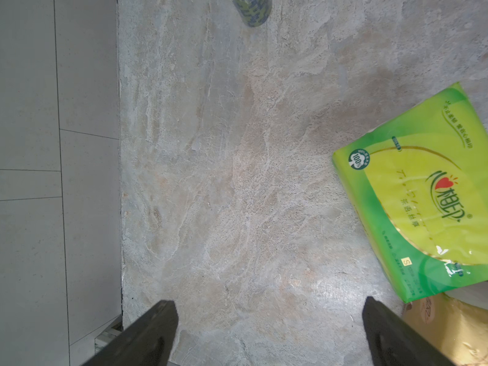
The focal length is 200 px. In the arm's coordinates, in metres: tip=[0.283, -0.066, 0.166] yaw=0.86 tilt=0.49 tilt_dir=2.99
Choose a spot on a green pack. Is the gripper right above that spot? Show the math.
Green pack: pixel (452, 230)
Going straight down, the gripper lands at: (307, 228)
Error right in the image ~ 0.110 m
Error up in the image ~ 0.021 m
Image right, in the arm's axes = (cos(yaw), sin(yaw)) = (cos(0.86), sin(0.86)) = (0.652, 0.758)
Image up, in the arm's axes = (-sin(yaw), cos(yaw)) = (-0.758, 0.652)
Move = error right * image right + error up * image up = 0.110 * (0.652, 0.758) + 0.021 * (-0.758, 0.652) = (0.056, 0.097) m
Target = tip + move = (0.283, -0.066) + (0.056, 0.097) = (0.339, 0.031) m
Distance to move = sqrt(0.056**2 + 0.097**2) = 0.112 m
Lined up (within 0.02 m)? 0.112 >= 0.02, so no
